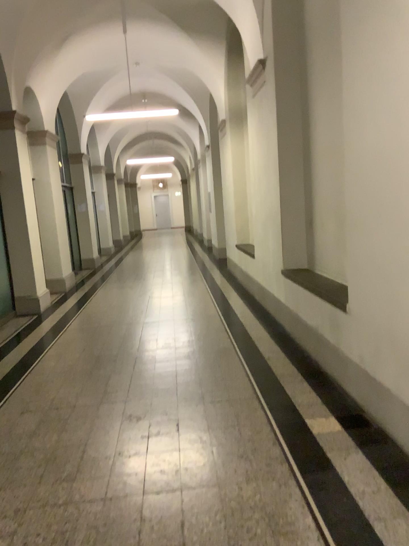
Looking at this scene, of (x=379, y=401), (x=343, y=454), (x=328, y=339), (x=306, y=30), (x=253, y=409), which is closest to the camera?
(x=343, y=454)

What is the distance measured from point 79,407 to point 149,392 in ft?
1.82

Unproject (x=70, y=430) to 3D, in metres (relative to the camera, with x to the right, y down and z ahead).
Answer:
(-0.92, 1.13, 3.11)

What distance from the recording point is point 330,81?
387 centimetres

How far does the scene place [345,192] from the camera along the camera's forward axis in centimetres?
307

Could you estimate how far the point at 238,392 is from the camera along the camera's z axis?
355cm

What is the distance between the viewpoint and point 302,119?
4.67m

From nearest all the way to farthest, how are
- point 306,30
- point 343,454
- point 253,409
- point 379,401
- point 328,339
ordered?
point 343,454 < point 379,401 < point 253,409 < point 328,339 < point 306,30

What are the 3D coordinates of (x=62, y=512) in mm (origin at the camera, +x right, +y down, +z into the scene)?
(-714, 1231, 2275)

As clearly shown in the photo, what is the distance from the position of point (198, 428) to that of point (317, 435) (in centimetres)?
77

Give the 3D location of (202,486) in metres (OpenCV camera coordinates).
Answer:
(-0.01, 1.15, 2.38)

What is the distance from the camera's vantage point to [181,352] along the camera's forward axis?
4637mm

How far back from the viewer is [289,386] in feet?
11.8

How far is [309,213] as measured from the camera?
4.85 meters

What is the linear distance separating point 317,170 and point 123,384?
2.75m

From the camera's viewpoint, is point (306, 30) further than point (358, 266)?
Yes

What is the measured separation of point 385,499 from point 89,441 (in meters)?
1.79

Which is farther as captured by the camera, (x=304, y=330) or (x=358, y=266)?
(x=304, y=330)

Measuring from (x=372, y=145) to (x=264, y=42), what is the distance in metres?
2.87

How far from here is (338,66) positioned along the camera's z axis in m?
3.39

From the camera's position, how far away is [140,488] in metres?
2.41

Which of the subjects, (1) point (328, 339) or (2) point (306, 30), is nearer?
(1) point (328, 339)

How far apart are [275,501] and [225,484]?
0.29 metres
